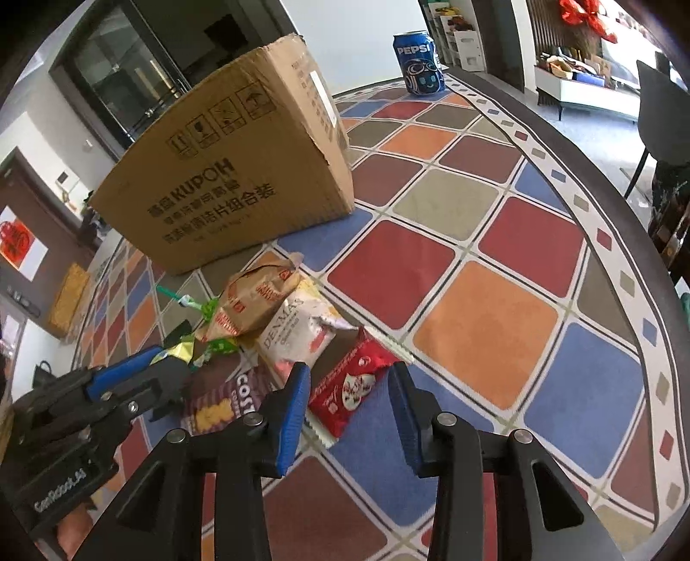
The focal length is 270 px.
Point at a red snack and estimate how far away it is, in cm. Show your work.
Location: (336, 398)
Edge pixels: (333, 369), (367, 395)
Span in pixels = sqrt((367 - 333)^2 + (395 - 369)^2) = 43 px
Real span ≈ 2.2 cm
Depth = focal length * real span / span in pixels = 270 * 2.2 / 43 = 13.8 cm
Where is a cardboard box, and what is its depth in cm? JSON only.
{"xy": [245, 162], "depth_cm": 15.5}
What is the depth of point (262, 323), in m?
0.148
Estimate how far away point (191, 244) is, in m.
0.223
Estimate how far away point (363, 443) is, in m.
0.123
